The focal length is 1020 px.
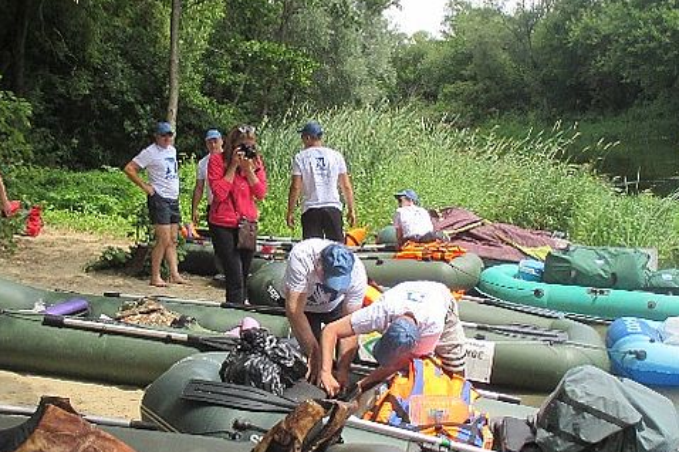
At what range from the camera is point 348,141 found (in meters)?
13.4

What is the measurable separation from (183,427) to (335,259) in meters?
1.15

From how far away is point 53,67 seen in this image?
1881 centimetres

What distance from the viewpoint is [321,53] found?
891 inches

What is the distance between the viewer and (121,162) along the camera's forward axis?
1908 centimetres

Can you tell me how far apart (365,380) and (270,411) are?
61cm

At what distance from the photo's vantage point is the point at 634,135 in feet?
130

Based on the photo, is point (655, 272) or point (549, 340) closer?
point (549, 340)

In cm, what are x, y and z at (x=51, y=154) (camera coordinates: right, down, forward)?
(-494, -123, 1750)

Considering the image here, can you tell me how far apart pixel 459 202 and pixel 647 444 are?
7926mm

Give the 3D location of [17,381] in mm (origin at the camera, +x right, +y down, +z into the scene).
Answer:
(-1920, 928, 6053)

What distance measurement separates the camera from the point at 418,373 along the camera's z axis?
4789 millimetres

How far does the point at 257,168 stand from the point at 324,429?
471 cm

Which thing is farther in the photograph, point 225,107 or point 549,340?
point 225,107

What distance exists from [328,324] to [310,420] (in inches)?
56.2

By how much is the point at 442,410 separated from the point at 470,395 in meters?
0.29

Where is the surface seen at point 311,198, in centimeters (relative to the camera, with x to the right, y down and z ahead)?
(-22, -22, 803)

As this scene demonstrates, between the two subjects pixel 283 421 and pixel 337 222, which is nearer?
pixel 283 421

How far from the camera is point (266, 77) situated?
1883 centimetres

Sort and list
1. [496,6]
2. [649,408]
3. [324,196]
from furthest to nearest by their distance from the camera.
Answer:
[496,6]
[324,196]
[649,408]

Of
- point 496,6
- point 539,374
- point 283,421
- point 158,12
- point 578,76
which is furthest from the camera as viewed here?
point 496,6

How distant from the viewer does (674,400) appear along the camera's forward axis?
6892 mm

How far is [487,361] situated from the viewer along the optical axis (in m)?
5.21
